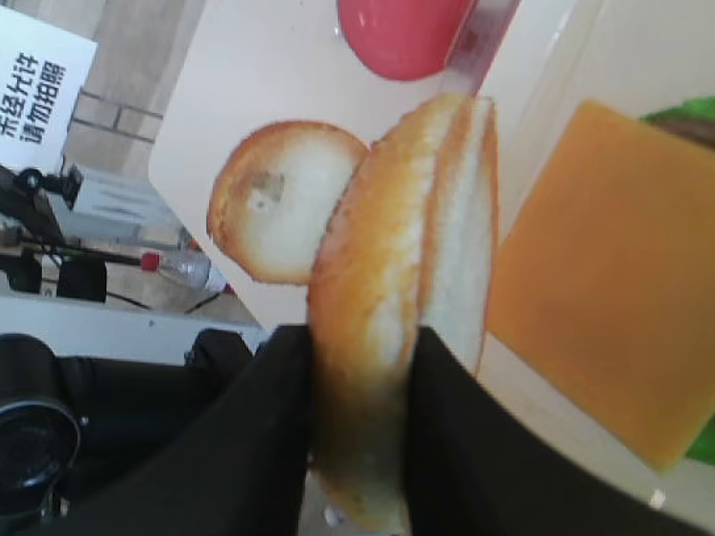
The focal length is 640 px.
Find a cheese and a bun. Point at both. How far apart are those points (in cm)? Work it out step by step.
Cheese: pixel (631, 293), depth ≈ 18.9 cm
Bun: pixel (280, 184), depth ≈ 32.7 cm
Offset in the image plane ≈ 12.7 cm
Depth offset = 32.7 − 18.9 = 13.8 cm
Total distance = √(offset in the image plane² + depth offset²) = √(12.7² + 13.8²) = 18.8 cm
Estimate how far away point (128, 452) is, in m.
0.427
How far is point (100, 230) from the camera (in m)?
1.360
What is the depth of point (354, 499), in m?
0.114
